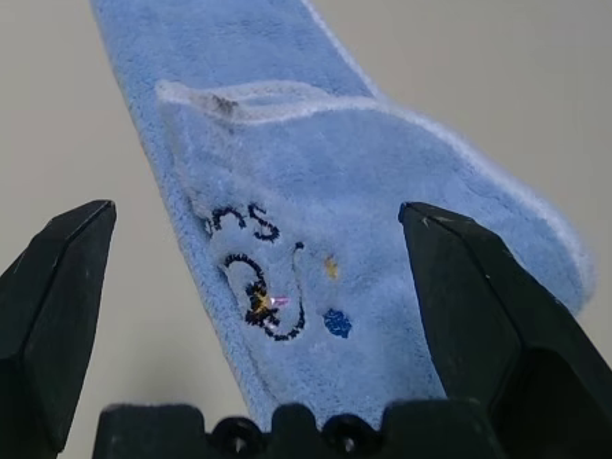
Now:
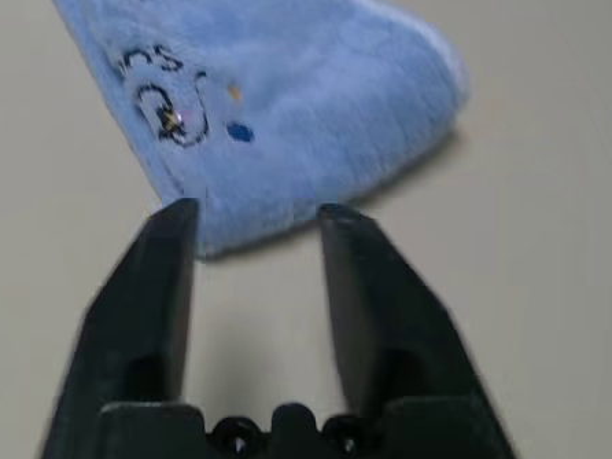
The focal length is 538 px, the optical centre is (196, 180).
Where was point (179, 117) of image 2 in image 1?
[272, 301]
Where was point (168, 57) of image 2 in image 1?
[262, 220]
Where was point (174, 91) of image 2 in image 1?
[269, 268]
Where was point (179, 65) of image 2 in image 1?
[274, 232]
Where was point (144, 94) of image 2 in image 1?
[233, 263]
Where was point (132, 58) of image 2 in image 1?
[222, 217]
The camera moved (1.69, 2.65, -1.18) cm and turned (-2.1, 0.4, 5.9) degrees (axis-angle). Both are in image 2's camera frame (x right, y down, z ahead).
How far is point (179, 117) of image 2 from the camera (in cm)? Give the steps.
Match in image 1: (272, 301)
Lens distortion: small
Corrected for the turn = (272, 301) rotated by (2.1, -0.4, -5.9) degrees = (279, 272)
Parallax in y = 272 − 117 = 155 px
Pixels from centre = 272 − 180 = 92 px
Depth = (focal length × move down − pixels from centre × move ahead) ÷ parallax = (538 × 2.65 − 92 × (-1.18)) ÷ 155 = (1425.7 − (-108.56)) ÷ 155 = 1534.26 ÷ 155 = 9.9 cm
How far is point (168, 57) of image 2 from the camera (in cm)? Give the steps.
Match in image 1: (262, 220)
Lens distortion: small
Corrected for the turn = (262, 220) rotated by (2.1, -0.4, -5.9) degrees = (261, 193)
Parallax in y = 193 − 57 = 136 px
Pixels from centre = 193 − 180 = 13 px
Depth = (focal length × move down − pixels from centre × move ahead) ÷ parallax = (538 × 2.65 − 13 × (-1.18)) ÷ 136 = (1425.7 − (-15.34)) ÷ 136 = 1441.04 ÷ 136 = 10.6 cm
